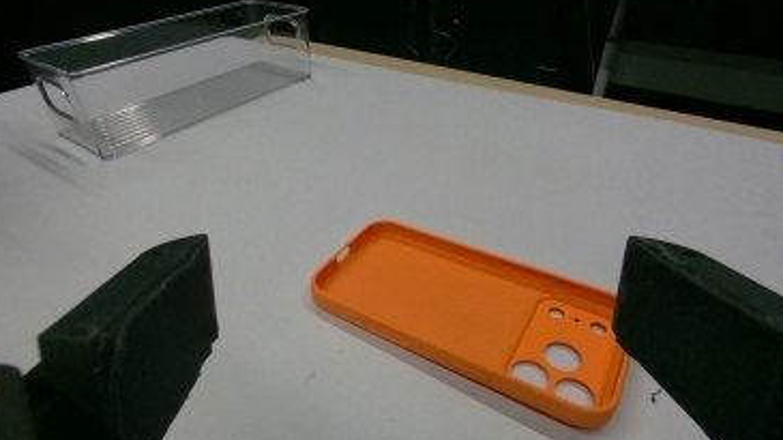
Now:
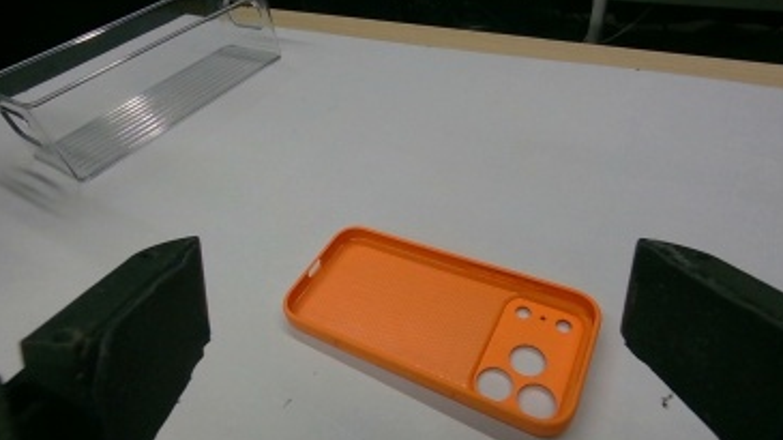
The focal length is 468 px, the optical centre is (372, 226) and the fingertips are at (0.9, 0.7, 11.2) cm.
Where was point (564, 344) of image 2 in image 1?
[600, 345]
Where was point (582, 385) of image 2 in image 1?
[622, 384]
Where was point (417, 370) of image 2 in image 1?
[448, 356]
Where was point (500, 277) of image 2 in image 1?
[533, 278]
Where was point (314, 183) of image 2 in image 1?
[342, 182]
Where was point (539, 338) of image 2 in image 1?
[574, 337]
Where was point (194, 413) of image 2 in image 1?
[211, 379]
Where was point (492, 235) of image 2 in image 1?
[522, 242]
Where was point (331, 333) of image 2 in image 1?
[359, 315]
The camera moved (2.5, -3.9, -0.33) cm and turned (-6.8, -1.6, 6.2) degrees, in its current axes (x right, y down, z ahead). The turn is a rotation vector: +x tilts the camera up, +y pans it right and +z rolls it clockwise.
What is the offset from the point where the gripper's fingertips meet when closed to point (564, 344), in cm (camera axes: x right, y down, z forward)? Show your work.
In image 1: (600, 345)
Lens distortion: small
With the camera's turn undone = (600, 345) rotated by (6.8, 1.6, -6.2) degrees = (620, 263)
Disparity in y = 263 − 344 = -81 px
Pixels from centre = 263 − 226 = 37 px
Depth = (focal length × move down − pixels from centre × move ahead) / disparity = (468 × (-3.9) − 37 × (-0.33)) / (-81) = (-1825.2 − (-12.21)) / (-81) = -1812.99 / (-81) = 22.4 cm
Right of the camera = (x − centre x) × depth / focal length = (564 − 372) × 22.4 / 468 = 9.2 cm
Down from the camera = (y − centre y) × depth / focal length = (344 − 226) × 22.4 / 468 = 5.6 cm
From the fingertips = (right, down, depth) − fingertips = (9.2, 5.6, 22.4) − (0.9, 0.7, 11.2) = (8.3, 4.9, 11.2) cm
Between the fingers? no
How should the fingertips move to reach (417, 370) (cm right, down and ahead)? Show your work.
In image 1: (448, 356)
Lens distortion: small
With the camera's turn undone = (448, 356) rotated by (6.8, 1.6, -6.2) degrees = (470, 289)
Disparity in y = 289 − 370 = -81 px
Pixels from centre = 289 − 226 = 63 px
Depth = (focal length × move down − pixels from centre × move ahead) / disparity = (468 × (-3.9) − 63 × (-0.33)) / (-81) = (-1825.2 − (-20.79)) / (-81) = -1804.41 / (-81) = 22.3 cm
Right of the camera = (x − centre x) × depth / focal length = (417 − 372) × 22.3 / 468 = 2.1 cm
Down from the camera = (y − centre y) × depth / focal length = (370 − 226) × 22.3 / 468 = 6.9 cm
From the fingertips = (right, down, depth) − fingertips = (2.1, 6.9, 22.3) − (0.9, 0.7, 11.2) = (1.2, 6.2, 11.1) cm
Between the fingers? no
